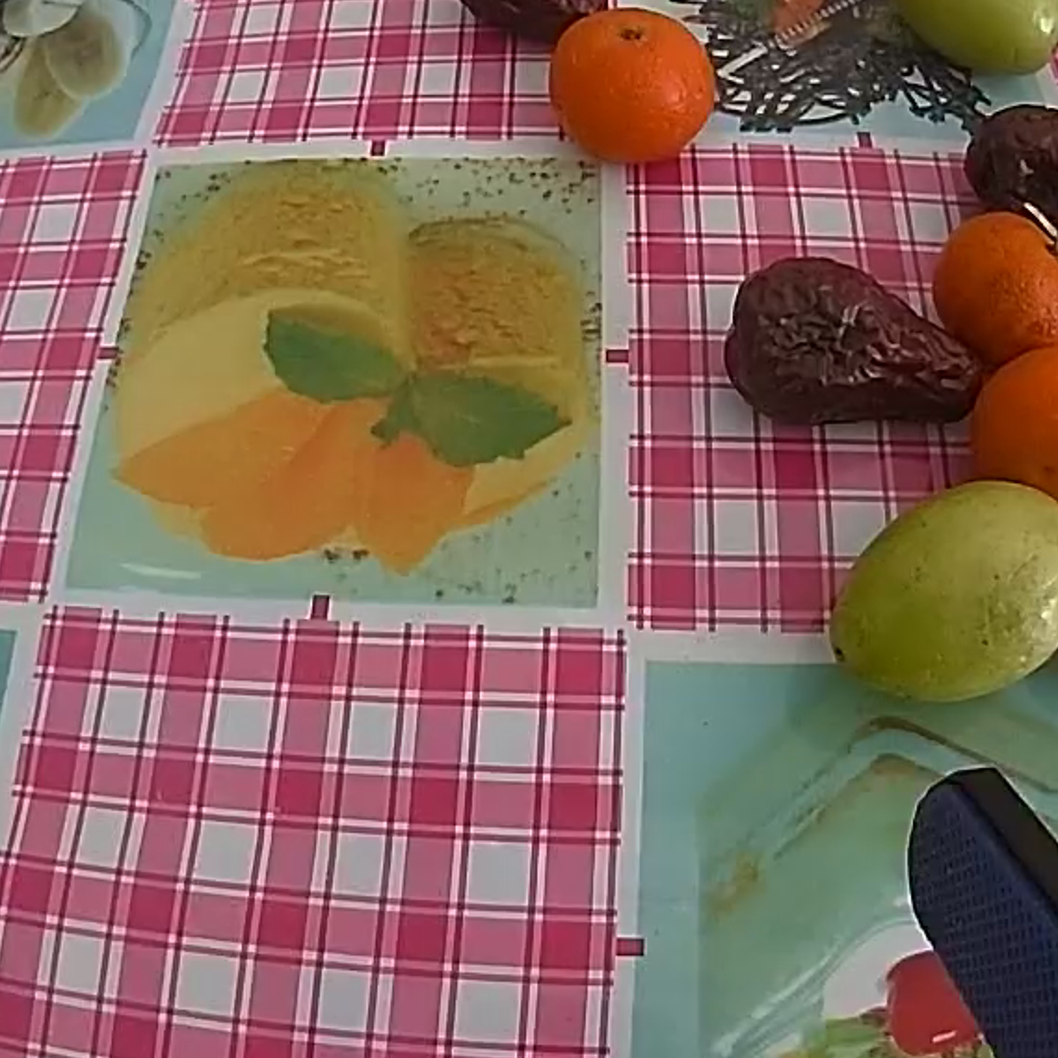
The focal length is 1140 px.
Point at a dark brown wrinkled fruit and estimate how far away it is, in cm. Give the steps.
Pixel: (817, 339)
Endpoints: (854, 268), (854, 419)
Size in pixels = 419 - 268 = 151 px
Real size ≈ 2.9 cm
Distance from the camera = focal length * real size / size in pixels = 1140 * 2.9 / 151 = 21.9 cm
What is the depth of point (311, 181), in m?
0.27
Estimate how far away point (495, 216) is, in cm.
26.1
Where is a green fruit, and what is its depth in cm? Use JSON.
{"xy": [971, 590], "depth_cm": 17.5}
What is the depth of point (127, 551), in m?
0.23
